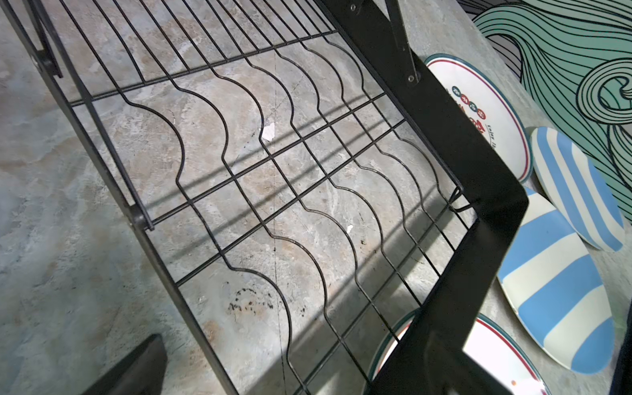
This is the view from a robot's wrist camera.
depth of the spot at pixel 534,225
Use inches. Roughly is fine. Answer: 14 in
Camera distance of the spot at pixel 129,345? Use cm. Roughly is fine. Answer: 15 cm
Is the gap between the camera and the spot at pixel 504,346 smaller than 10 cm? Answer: no
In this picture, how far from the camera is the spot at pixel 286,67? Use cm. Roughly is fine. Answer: 27 cm
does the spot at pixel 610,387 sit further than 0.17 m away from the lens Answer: yes
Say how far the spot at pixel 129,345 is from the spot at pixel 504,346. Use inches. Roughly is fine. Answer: 12 in
